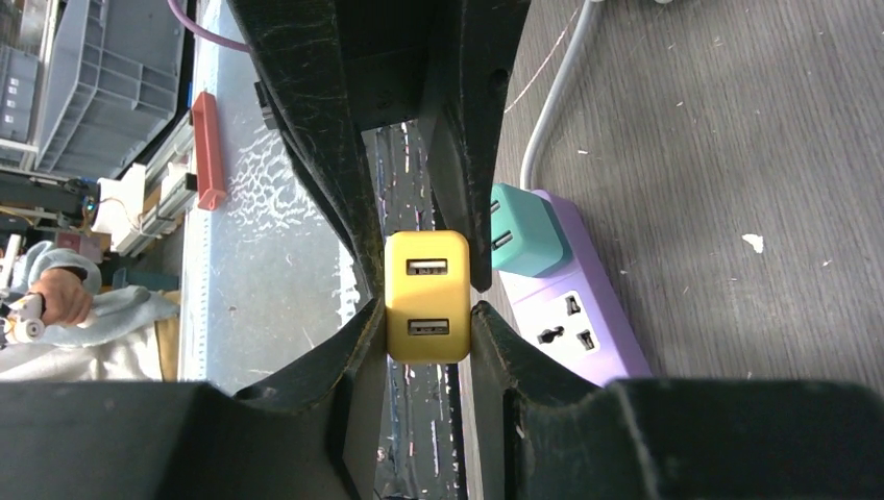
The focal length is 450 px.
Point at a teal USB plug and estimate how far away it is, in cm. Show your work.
Pixel: (529, 245)
Endpoints: (529, 192), (531, 276)
Size in the image = √((531 - 529)² + (276 - 192)²) = 84 px
Real size ≈ 4.3 cm
Depth = focal length · real size / size in the image = 450 · 4.3 / 84 = 23.0 cm
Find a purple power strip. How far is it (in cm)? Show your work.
Pixel: (566, 306)
Endpoints: (515, 318), (607, 276)
Size in the image = √((607 - 515)² + (318 - 276)²) = 101 px
Real size ≈ 5.6 cm
Depth = focal length · real size / size in the image = 450 · 5.6 / 101 = 25.0 cm
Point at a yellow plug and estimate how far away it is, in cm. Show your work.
Pixel: (424, 254)
Endpoints: (427, 231), (427, 363)
Size in the image = 363 - 231 = 132 px
Real size ≈ 3.9 cm
Depth = focal length · real size / size in the image = 450 · 3.9 / 132 = 13.3 cm
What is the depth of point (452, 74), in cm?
13.1
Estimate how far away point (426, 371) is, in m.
0.34
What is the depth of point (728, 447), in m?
0.03
